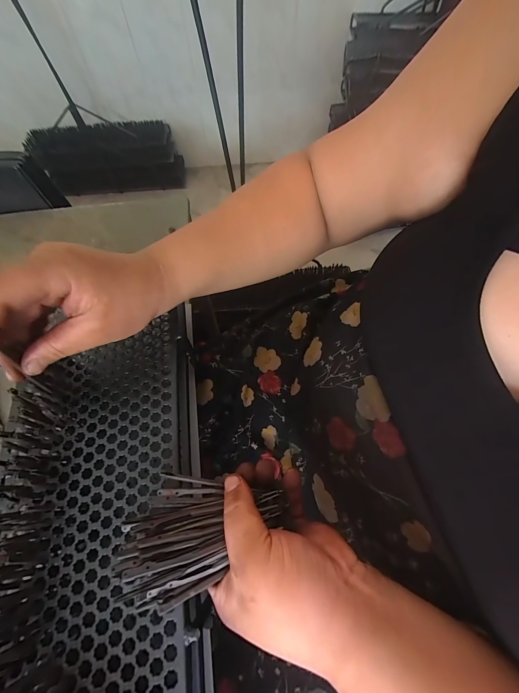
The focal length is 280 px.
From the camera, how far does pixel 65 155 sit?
42.80 inches

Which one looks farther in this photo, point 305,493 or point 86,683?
point 305,493

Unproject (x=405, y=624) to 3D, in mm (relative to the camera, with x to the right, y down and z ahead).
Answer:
(84, 159, 162)

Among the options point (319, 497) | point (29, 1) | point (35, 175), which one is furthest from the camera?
point (29, 1)

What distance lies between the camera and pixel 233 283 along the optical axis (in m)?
0.303

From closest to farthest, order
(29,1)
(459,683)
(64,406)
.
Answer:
(459,683) → (64,406) → (29,1)

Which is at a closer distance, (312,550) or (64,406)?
(312,550)

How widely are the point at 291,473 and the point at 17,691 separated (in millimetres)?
210

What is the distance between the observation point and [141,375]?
25.7 centimetres

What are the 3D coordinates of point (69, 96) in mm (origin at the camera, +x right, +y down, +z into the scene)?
(-598, -785, 886)

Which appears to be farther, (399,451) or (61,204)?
(61,204)

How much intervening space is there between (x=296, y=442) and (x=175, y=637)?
19.0 cm

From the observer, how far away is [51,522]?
20.8 centimetres

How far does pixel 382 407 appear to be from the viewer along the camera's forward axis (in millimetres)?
235

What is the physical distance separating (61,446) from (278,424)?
0.225m

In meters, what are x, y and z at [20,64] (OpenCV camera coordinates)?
(-0.707, -0.833, 0.831)

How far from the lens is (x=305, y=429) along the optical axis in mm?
309

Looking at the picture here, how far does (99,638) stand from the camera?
0.182 metres

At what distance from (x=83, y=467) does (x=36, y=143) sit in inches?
53.44

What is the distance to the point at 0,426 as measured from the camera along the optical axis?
12.72 inches

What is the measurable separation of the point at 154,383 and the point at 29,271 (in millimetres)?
124

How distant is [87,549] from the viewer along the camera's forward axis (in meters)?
0.201

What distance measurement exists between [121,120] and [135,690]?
1.468m
